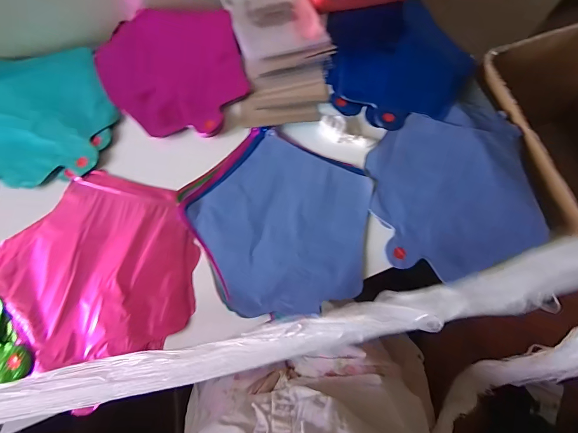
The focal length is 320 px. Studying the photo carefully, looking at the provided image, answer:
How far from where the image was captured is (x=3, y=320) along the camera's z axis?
0.396m

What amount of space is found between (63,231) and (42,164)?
0.355 feet

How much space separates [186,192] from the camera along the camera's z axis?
1.446 feet

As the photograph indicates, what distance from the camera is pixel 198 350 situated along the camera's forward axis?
0.894ft

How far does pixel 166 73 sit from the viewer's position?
1.672ft

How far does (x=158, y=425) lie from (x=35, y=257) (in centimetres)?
69.2

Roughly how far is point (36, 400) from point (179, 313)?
15.7cm

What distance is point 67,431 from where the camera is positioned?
728mm

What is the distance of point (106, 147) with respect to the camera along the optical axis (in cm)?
46.5

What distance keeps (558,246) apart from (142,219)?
45.4 cm

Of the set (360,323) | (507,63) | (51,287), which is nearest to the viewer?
(360,323)

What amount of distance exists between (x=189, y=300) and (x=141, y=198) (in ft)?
0.503

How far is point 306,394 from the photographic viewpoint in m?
0.445

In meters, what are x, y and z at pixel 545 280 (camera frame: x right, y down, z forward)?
(0.213, 0.053, 0.269)

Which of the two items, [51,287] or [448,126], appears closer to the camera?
[51,287]

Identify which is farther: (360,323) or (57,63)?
(57,63)

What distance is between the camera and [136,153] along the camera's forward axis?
503 mm

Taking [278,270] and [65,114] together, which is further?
[65,114]

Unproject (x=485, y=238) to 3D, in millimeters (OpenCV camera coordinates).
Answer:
(257, 29, 425)

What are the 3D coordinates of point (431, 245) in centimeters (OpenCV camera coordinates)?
(18.7, 3.9, 42.7)

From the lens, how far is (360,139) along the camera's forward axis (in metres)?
0.460

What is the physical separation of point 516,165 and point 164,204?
1.644ft

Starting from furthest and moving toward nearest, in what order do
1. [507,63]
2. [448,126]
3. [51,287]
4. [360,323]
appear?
[507,63]
[448,126]
[51,287]
[360,323]
